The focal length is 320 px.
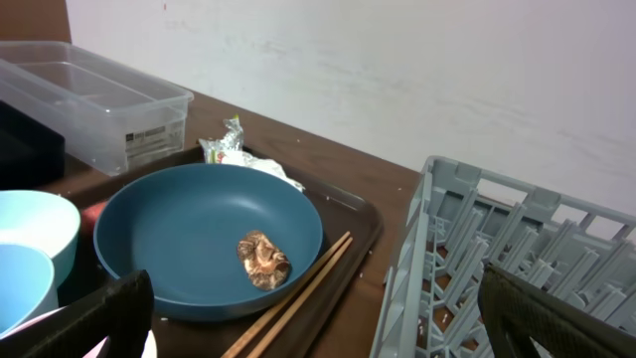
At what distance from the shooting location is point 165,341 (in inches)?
9.55

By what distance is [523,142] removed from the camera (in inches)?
20.50

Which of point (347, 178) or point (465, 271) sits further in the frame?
point (347, 178)

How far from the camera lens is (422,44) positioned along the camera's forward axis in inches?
20.87

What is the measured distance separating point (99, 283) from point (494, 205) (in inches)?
17.52

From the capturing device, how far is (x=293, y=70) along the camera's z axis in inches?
25.28

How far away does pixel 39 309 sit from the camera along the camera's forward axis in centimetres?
16.4

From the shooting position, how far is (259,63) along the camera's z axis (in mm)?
668

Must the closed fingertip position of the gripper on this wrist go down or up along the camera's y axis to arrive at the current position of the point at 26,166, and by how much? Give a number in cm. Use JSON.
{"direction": "up", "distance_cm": 4.7}

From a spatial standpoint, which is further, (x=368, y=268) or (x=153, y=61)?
(x=153, y=61)

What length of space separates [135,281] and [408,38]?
21.97 inches

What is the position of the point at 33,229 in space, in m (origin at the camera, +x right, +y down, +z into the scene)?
(-0.248, 0.046, 0.281)

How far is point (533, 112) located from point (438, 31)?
0.196 m

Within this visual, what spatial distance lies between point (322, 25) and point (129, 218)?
462 millimetres

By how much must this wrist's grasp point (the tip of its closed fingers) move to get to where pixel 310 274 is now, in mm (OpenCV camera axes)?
(-4, 64, 234)

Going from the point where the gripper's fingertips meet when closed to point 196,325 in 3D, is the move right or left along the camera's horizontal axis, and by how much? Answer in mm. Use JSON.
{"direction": "left", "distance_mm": 95}

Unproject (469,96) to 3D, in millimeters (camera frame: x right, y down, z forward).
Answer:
(255, -132, 529)

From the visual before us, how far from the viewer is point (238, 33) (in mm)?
663

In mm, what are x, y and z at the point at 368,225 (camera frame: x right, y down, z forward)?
(70, 63, 426)

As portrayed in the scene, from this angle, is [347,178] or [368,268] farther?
[347,178]

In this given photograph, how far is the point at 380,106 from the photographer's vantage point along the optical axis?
597 millimetres

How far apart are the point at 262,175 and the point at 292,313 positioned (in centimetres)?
16.6

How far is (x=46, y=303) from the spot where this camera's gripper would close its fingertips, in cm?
16.4

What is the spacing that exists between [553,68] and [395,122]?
0.246m

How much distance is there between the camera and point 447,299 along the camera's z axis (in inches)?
12.42

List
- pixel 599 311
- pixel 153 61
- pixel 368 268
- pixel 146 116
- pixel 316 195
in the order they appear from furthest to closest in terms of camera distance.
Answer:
pixel 153 61
pixel 316 195
pixel 146 116
pixel 368 268
pixel 599 311

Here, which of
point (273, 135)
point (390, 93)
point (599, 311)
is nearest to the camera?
point (599, 311)
